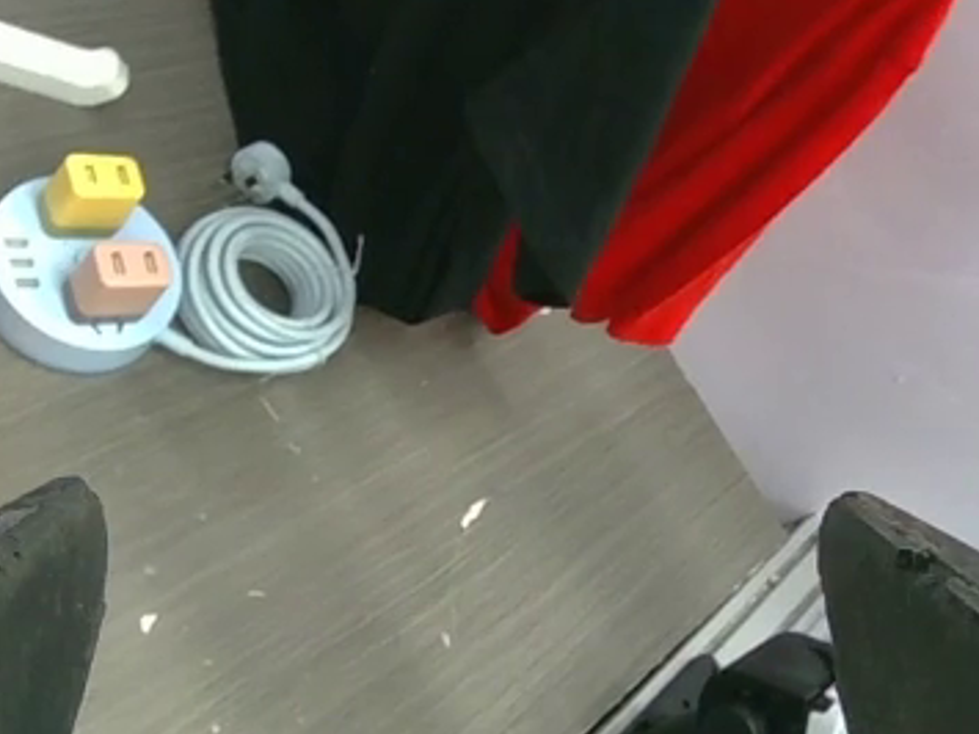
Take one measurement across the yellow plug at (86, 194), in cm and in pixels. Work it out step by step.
Physical span ≈ 5.1 cm
Endpoints: (45, 194), (142, 194)
Span in pixels = 142 - 45 = 97 px
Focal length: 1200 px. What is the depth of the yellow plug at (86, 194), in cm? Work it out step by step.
Depth = focal length × physical span / span in pixels = 1200 × 5.1 / 97 = 63.1 cm
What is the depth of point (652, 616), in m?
0.820
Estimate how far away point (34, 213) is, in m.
0.634
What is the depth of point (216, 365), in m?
0.695
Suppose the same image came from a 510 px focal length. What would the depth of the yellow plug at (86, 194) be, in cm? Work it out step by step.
Depth = focal length × physical span / span in pixels = 510 × 5.1 / 97 = 26.8 cm
